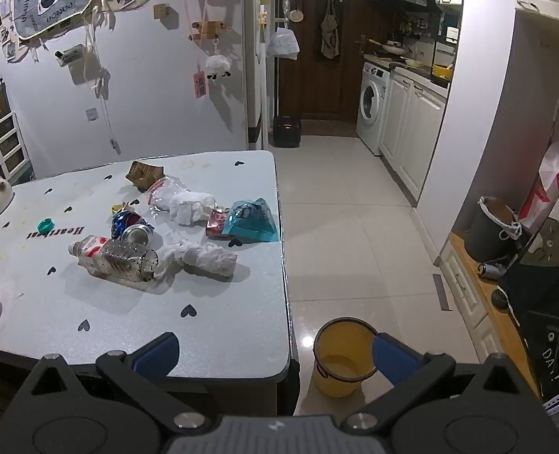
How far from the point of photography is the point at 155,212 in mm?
660

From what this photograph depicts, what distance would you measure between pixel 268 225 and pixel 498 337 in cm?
113.7

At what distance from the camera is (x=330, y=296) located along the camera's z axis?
1.39 m

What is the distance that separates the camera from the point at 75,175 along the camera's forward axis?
84.6cm

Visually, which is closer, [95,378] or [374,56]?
[95,378]

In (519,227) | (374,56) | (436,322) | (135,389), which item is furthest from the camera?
(374,56)

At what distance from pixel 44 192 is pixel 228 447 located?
110.4 cm

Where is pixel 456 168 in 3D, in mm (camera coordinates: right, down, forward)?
(937, -343, 1338)

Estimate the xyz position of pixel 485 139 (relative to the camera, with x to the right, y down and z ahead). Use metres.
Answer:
(0.941, -0.440, 1.064)

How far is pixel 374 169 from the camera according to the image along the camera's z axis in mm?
2407

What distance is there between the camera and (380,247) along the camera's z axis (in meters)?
1.67

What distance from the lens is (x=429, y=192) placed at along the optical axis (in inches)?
64.96

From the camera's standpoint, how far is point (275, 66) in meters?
2.60

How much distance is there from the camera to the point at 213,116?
1094 millimetres

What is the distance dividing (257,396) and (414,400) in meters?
0.40

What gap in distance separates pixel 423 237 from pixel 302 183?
3.136ft

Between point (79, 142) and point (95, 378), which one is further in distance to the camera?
point (79, 142)

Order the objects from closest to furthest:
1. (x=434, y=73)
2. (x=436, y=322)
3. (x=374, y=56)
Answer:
(x=436, y=322), (x=434, y=73), (x=374, y=56)

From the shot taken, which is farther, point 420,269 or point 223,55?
point 420,269

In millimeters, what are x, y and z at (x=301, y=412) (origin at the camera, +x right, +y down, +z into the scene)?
(87, 700, 950)

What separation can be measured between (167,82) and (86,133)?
1.478 ft

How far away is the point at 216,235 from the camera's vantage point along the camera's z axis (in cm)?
57.5

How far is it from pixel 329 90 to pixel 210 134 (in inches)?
90.93
